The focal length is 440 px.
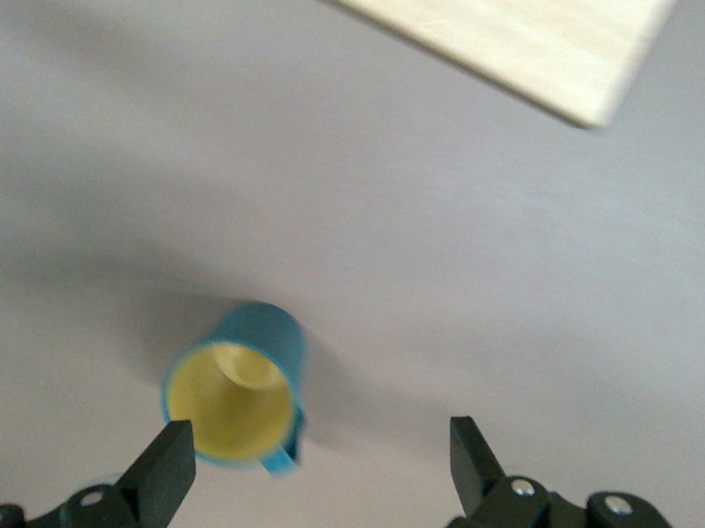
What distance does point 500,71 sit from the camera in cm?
30.1

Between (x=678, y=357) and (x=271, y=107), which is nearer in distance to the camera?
(x=271, y=107)

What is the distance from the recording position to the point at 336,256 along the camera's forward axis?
0.339 metres

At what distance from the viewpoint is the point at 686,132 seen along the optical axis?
0.327 metres

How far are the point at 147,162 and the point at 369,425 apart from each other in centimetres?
27.3

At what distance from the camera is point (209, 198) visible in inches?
12.83

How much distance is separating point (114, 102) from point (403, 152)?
21.2cm

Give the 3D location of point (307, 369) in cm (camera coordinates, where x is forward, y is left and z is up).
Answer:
(35.7, 3.7, -8.6)

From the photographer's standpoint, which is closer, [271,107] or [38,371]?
[271,107]

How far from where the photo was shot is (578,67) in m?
0.301

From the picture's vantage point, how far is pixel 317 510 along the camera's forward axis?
1.258 feet

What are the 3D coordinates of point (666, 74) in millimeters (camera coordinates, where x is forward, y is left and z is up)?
(319, -232, 140)

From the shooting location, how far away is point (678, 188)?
335 mm

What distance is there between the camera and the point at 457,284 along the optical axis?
0.346 metres

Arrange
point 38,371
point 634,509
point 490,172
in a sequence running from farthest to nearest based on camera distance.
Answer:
point 38,371 → point 490,172 → point 634,509

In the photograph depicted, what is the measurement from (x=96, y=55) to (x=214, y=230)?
0.146m

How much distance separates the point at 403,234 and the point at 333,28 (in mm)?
156
